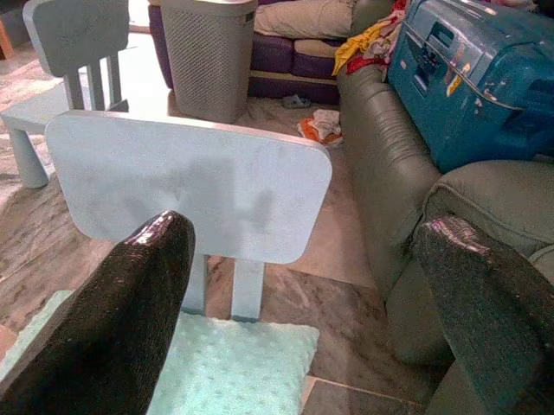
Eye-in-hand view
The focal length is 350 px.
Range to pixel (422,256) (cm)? roughly 10.2 cm
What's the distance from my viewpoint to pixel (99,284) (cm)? roughly 6.5 cm
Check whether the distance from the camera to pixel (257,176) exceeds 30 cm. yep
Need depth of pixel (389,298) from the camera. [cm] roughly 90.1 cm
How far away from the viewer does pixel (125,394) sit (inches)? roughly 2.5 in
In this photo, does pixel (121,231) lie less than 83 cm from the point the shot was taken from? yep
